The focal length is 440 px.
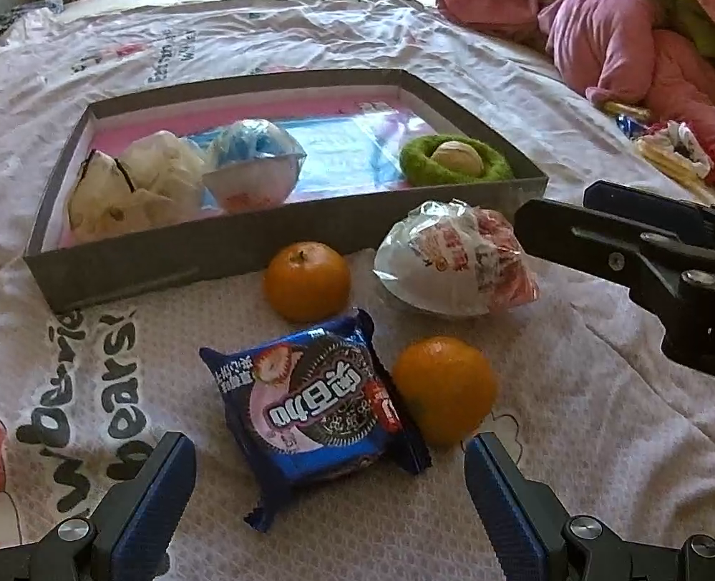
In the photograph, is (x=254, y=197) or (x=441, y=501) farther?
(x=254, y=197)

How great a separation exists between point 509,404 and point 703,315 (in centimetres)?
11.5

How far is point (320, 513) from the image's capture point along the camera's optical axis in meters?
0.14

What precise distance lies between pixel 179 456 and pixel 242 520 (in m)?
0.05

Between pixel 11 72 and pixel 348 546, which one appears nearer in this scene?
pixel 348 546

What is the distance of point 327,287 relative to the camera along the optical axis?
0.19 m

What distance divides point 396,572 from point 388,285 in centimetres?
11.0

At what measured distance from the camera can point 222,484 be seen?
5.56 inches

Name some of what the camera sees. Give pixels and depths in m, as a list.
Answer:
- shallow grey tray [197,267]: 0.209 m
- pale crumpled packet [134,188]: 0.206 m
- blue cookie packet [320,411]: 0.144 m

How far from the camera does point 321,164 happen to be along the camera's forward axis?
29.8 centimetres

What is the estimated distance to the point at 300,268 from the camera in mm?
188

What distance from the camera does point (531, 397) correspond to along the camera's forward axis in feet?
0.59

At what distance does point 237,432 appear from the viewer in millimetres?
137

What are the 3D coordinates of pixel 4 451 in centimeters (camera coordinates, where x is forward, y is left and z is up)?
(11.2, 12.5, -5.5)

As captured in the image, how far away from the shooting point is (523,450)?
165mm

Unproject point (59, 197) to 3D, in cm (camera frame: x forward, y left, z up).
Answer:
(23.0, 18.7, 6.3)

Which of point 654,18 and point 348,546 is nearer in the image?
point 348,546

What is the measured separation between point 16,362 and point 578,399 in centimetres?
26.0
